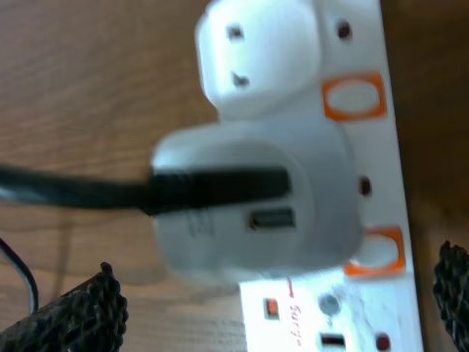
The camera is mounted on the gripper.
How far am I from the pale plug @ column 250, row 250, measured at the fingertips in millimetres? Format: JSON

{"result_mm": 16}

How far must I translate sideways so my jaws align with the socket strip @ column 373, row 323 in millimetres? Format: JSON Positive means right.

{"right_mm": 38}

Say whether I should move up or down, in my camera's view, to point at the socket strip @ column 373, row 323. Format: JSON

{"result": "down"}

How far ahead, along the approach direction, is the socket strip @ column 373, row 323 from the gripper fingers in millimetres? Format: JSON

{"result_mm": 8}

